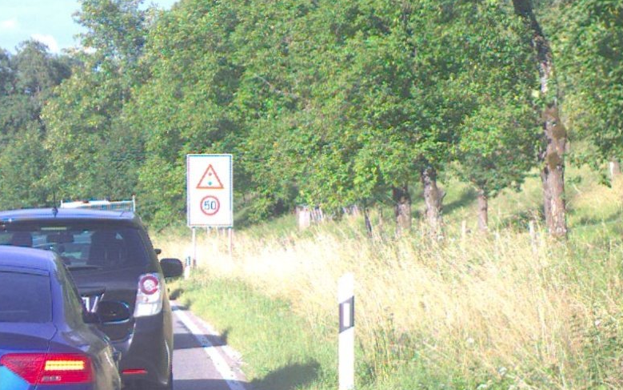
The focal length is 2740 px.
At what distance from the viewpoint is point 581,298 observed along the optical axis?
2307 centimetres

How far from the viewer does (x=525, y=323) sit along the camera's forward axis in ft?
76.8

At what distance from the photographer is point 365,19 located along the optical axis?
48963mm

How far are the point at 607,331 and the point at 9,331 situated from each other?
7753 mm

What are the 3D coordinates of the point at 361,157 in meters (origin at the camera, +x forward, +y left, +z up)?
(54.24, -0.98, 0.73)

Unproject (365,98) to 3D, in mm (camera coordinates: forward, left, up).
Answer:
(48657, -945, 1701)

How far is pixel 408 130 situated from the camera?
4931 cm

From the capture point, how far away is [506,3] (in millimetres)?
36042

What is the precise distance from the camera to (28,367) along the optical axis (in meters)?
12.5

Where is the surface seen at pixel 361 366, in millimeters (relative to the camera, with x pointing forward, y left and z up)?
(23771, -432, -1473)

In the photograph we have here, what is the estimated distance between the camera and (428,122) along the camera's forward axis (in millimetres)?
49629

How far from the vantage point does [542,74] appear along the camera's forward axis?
3661 centimetres

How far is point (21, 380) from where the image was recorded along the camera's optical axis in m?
12.5
